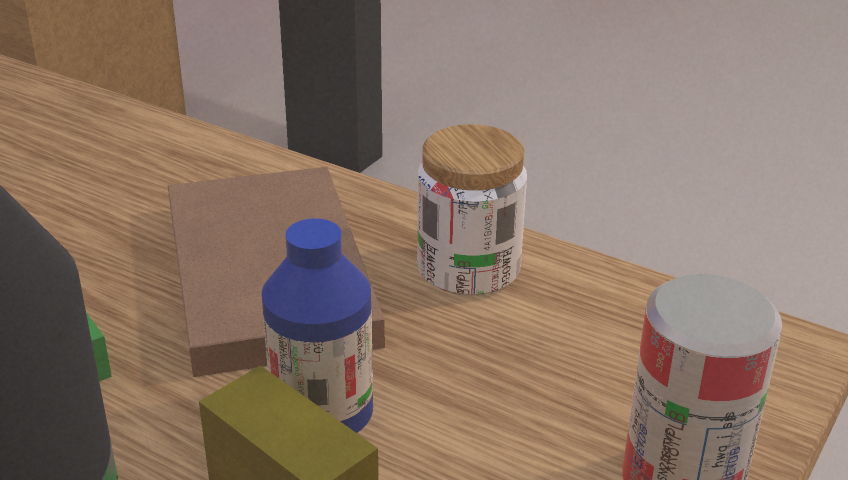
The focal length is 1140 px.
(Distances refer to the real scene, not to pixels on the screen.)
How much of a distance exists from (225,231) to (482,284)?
184 millimetres

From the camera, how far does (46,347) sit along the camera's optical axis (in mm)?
364

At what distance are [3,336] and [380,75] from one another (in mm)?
1803

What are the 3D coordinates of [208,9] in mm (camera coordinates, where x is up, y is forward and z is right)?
(578, 2851, -541)

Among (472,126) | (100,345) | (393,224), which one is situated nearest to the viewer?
(100,345)

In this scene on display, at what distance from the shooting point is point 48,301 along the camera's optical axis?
0.366 metres

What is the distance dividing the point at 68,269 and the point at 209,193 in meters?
0.459

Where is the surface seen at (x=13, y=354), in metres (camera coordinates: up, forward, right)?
(-0.036, 0.353, -0.128)

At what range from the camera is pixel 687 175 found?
2178mm

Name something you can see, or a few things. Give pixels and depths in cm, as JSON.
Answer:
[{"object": "bottle", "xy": [321, 323], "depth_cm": 60.6}, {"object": "can", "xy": [701, 380], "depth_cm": 54.6}]

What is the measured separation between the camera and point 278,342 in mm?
621

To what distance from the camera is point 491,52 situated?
2.649 meters

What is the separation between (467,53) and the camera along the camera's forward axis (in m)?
2.643

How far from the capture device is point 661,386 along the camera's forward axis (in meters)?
0.562

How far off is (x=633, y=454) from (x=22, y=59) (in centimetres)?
166.3

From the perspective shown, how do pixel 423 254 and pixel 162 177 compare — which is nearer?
pixel 423 254

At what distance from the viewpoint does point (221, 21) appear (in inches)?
109.75

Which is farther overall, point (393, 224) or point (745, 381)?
point (393, 224)
